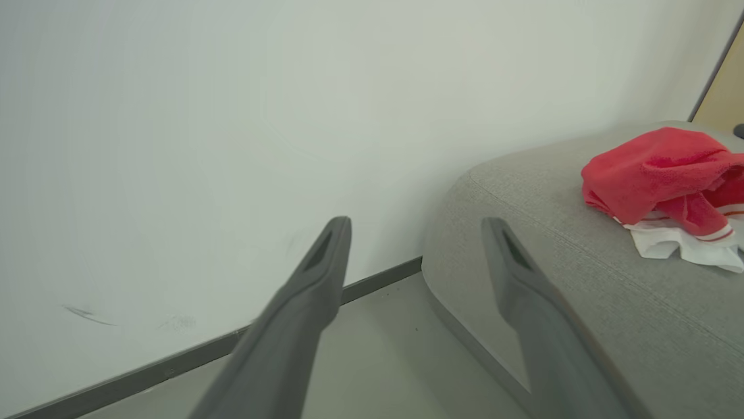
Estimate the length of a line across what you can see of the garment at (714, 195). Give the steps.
Real span ≈ 12.1 cm
Edge pixels: (704, 263), (722, 146)
Span in pixels = √((722 - 704)² + (263 - 146)²) = 118 px
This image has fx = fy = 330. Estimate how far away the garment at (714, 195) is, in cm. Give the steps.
Depth = focal length · real span / span in pixels = 330 · 12.1 / 118 = 33.8 cm
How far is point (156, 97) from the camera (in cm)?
33.1
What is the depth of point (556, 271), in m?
0.39
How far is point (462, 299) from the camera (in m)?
0.50
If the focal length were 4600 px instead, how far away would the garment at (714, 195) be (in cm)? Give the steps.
Depth = focal length · real span / span in pixels = 4600 · 12.1 / 118 = 471.7 cm
